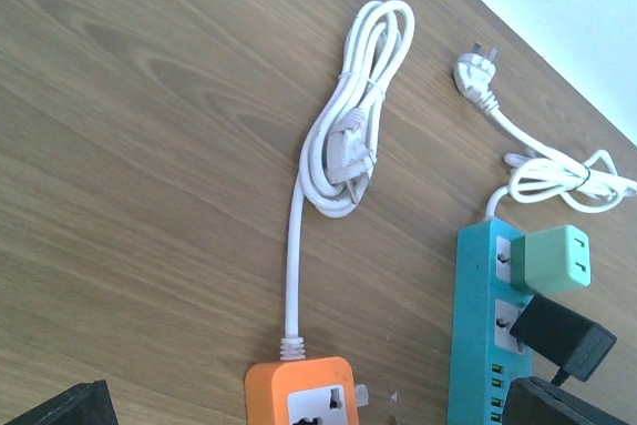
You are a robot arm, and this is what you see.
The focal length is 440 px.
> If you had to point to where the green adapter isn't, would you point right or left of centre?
Left
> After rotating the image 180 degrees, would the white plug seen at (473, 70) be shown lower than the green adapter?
Yes
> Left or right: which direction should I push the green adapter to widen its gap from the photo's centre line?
Right
